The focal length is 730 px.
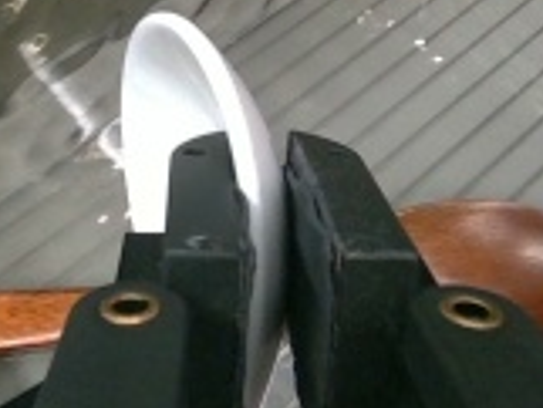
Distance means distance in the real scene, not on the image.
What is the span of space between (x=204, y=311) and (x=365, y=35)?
172 mm

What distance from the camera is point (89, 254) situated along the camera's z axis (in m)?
0.19

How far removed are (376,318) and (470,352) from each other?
1.1 centimetres

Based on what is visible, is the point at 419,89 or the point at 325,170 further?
the point at 419,89

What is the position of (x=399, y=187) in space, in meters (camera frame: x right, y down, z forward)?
(0.035, -0.005, 0.208)

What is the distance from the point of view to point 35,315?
0.17 meters

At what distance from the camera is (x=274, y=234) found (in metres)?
0.09

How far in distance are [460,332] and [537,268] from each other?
0.400 ft

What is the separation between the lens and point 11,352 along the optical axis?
173 mm

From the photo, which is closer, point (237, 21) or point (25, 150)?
point (25, 150)

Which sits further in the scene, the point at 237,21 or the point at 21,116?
the point at 237,21

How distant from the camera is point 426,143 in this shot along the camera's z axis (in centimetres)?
21.5

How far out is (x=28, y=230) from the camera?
18.9cm

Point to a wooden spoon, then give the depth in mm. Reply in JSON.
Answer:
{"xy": [497, 254], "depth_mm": 184}

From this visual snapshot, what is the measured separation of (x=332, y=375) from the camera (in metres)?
0.08

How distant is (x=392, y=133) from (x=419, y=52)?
3.2cm

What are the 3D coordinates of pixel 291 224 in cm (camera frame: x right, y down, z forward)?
(0.2, 0.2, 9.3)

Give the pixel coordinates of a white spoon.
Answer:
[190,112]

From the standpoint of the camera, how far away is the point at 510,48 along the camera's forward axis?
23.3 cm
